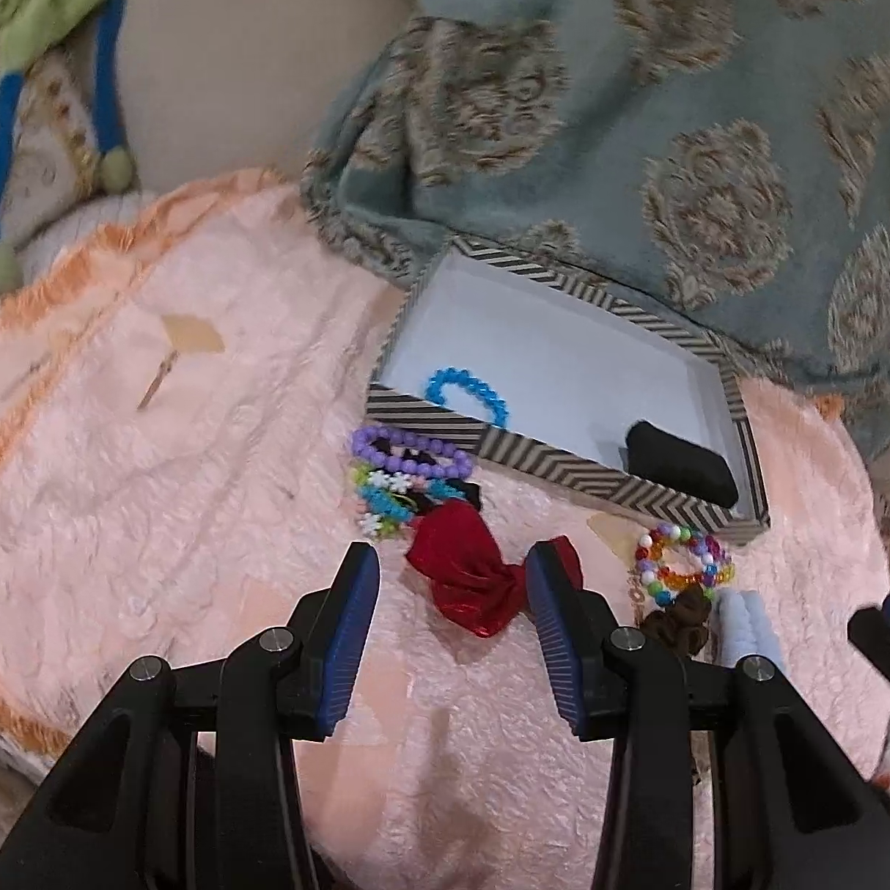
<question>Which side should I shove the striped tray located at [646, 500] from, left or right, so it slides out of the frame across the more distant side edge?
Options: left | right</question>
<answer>right</answer>
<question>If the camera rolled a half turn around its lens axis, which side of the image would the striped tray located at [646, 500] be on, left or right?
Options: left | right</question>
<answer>left</answer>
